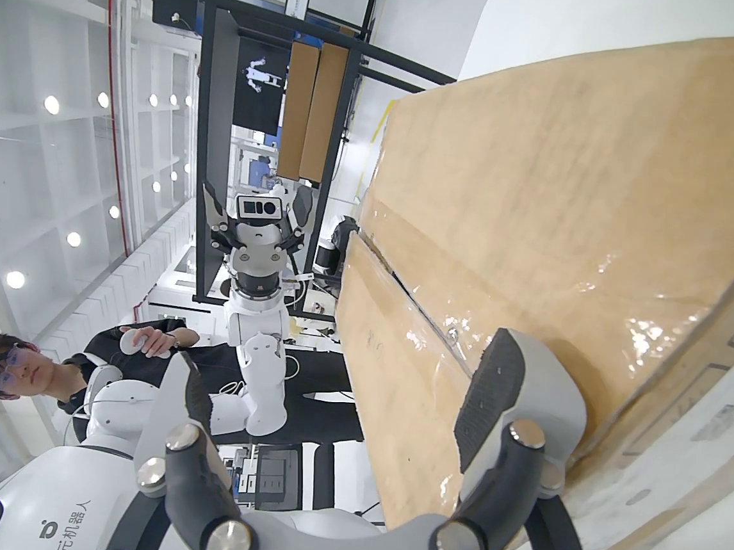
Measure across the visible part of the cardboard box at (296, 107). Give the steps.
Real span ~ 31.9 cm
Edge pixels: (287, 177), (306, 44)
Span in pixels = sqrt((306 - 287)**2 + (177 - 44)**2) = 134 px
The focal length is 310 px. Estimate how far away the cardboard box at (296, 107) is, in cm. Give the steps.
Depth = focal length * real span / span in pixels = 310 * 31.9 / 134 = 73.8 cm
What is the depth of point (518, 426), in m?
0.071
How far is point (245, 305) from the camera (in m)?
0.458
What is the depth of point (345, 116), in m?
0.788
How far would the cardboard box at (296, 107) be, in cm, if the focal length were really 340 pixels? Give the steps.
Depth = focal length * real span / span in pixels = 340 * 31.9 / 134 = 80.9 cm
